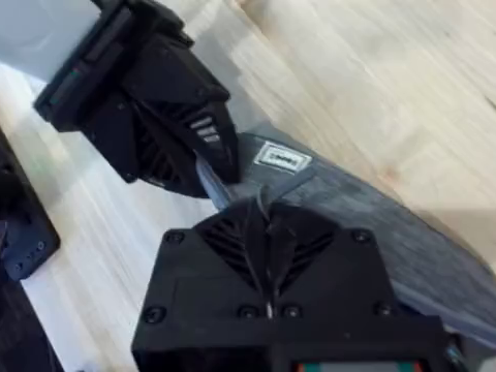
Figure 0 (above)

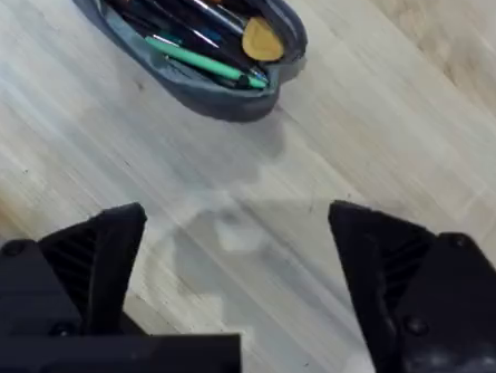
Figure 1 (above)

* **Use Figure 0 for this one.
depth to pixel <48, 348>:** 1559 millimeters.
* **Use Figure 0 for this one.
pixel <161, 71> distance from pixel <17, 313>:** 1787 millimeters.
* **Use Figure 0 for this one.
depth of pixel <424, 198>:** 273 millimeters.
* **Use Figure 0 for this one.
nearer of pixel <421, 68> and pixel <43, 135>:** Pixel <421, 68>.
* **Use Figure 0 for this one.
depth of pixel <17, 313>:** 1646 millimeters.
